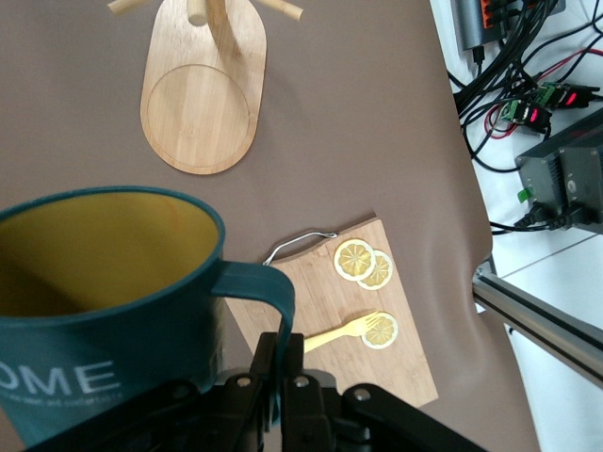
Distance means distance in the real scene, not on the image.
Going straight from point (265, 396) to point (396, 27) covers 48.3 cm.
For point (98, 70) versus point (265, 396), the deeper object is point (98, 70).
As far as I can tell, point (278, 198) is 49.1 cm from the camera.
distance from point (509, 104) to point (256, 325) is roughly 46.4 cm
The depth of point (396, 27) is 46.5 cm.
From the viewpoint of this photo, point (509, 104) is 49.9 cm away.
